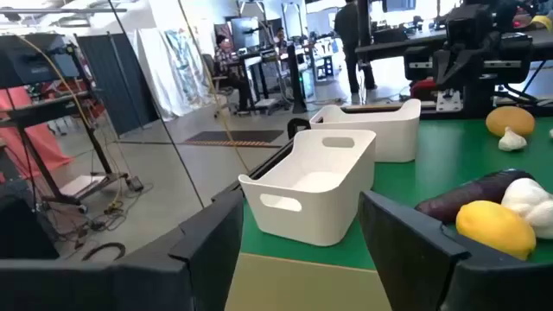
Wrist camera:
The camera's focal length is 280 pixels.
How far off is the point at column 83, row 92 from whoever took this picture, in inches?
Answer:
97.8in
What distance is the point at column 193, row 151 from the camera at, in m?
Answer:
3.605m
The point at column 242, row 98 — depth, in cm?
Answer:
462.5cm
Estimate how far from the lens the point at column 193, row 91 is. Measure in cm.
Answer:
536.1cm
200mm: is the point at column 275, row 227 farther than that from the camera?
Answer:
yes
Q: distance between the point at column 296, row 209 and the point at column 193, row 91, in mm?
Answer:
5460mm
